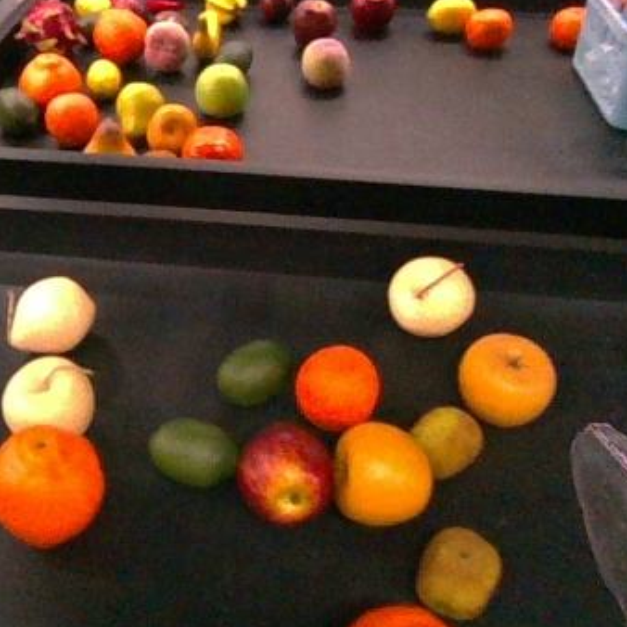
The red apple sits 610 mm from the camera.
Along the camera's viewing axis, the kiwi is 563 mm out.
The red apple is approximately 80 mm in width.
